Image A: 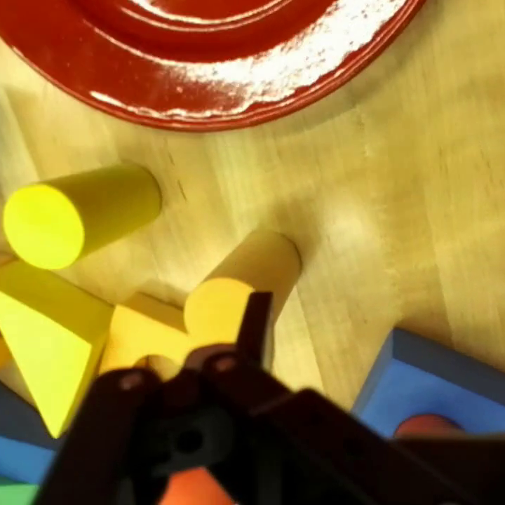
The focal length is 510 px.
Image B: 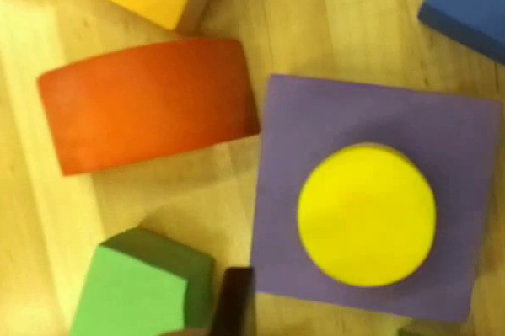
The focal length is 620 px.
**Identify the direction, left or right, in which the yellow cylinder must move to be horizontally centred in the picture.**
Left.

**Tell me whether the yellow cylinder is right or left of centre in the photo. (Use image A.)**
Left.

